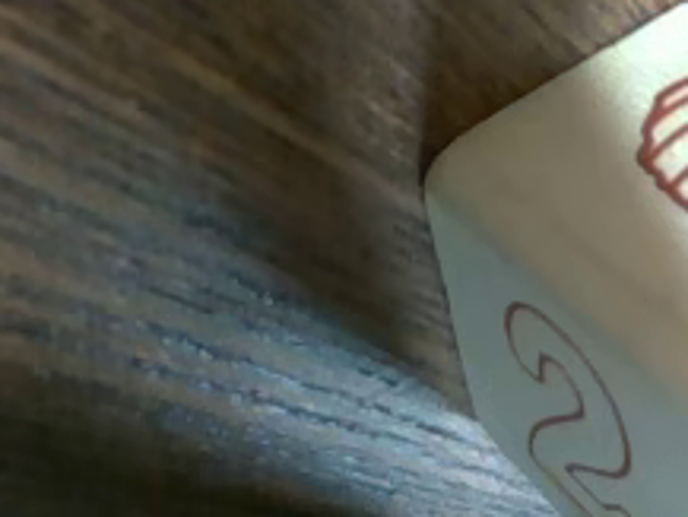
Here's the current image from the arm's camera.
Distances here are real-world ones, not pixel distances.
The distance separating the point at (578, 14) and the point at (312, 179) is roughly 0.020 m.
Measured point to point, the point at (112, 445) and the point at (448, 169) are 0.027 m apart.
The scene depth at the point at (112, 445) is 0.065 m.
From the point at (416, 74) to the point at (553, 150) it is 0.009 m.
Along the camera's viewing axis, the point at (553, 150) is 0.061 m out.
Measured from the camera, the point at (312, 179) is 0.061 m away.
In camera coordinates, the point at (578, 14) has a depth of 0.065 m.
